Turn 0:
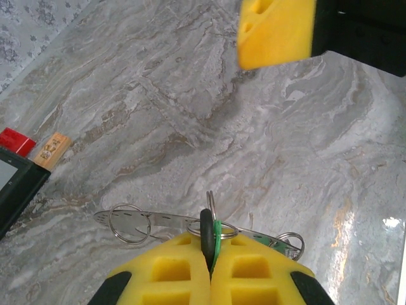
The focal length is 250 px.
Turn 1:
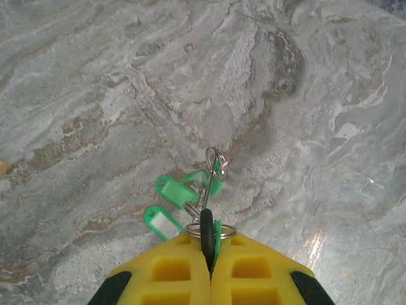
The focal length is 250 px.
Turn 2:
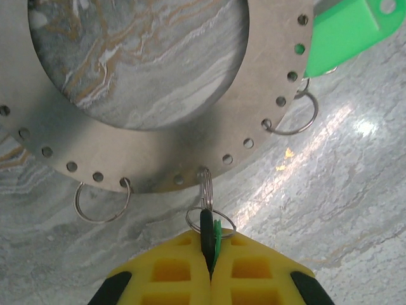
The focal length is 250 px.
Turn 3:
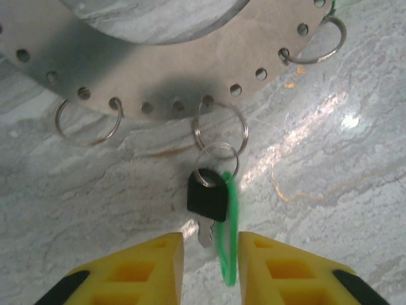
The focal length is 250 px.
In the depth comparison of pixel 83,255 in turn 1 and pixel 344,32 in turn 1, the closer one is pixel 83,255 in turn 1.
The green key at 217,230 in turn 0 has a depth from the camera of 8.1cm.
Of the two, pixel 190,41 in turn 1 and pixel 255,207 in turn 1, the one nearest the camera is pixel 255,207 in turn 1.
